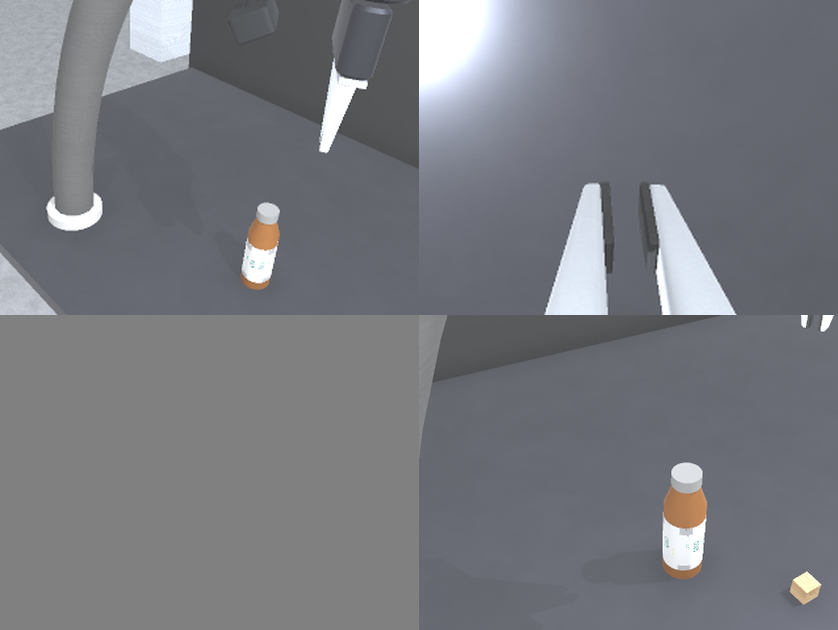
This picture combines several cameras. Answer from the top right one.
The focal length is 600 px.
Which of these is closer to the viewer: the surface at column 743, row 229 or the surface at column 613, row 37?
surface at column 613, row 37

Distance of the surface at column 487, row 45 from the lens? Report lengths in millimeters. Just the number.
420

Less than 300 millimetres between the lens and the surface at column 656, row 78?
nope

